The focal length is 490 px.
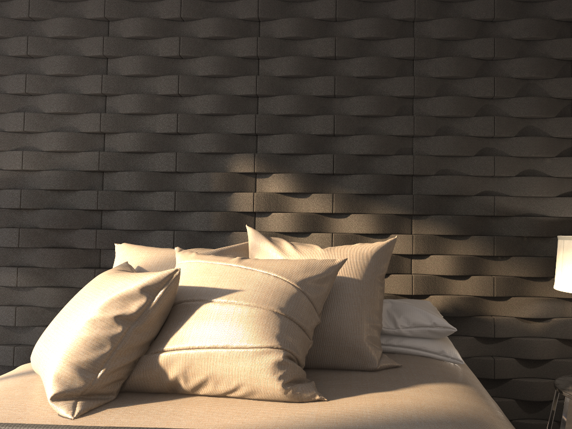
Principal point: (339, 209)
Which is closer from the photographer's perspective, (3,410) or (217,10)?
(3,410)

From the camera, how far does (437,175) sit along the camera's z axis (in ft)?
8.07

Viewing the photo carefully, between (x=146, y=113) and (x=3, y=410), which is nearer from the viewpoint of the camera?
(x=3, y=410)

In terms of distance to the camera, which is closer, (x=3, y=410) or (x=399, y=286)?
(x=3, y=410)

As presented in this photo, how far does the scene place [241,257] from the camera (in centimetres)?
167

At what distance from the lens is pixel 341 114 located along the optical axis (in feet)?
8.25

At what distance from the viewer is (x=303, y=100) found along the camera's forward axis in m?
2.49

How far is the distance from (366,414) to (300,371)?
0.77 feet

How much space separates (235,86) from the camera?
252cm

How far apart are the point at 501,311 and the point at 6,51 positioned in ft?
9.46

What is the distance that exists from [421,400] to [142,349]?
0.83 meters

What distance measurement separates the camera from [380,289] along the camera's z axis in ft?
6.18

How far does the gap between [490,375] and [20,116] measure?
2.71m

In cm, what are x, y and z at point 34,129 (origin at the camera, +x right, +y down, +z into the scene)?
(-157, -41, 253)

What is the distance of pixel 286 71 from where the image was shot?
8.20 feet

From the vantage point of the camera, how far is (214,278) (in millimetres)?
1565

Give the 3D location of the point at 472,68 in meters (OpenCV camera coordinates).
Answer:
(0.67, -0.71, 2.48)

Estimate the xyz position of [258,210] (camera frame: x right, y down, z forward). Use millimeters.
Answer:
(-411, 3, 2470)

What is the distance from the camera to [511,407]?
2400mm

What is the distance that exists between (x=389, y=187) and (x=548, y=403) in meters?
1.31

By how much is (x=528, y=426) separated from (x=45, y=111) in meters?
2.90
